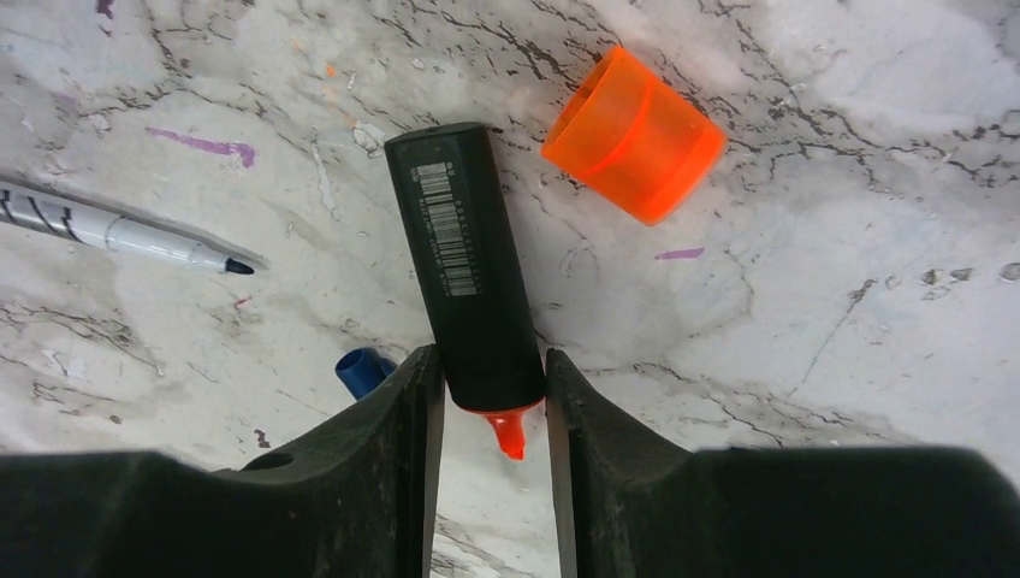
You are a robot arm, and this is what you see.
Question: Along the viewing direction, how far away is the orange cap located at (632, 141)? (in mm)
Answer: 106 millimetres

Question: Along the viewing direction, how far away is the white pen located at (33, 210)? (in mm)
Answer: 131 millimetres

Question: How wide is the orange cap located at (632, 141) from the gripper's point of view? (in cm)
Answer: 3.2 centimetres

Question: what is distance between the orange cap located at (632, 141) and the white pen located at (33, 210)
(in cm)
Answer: 14.8 centimetres

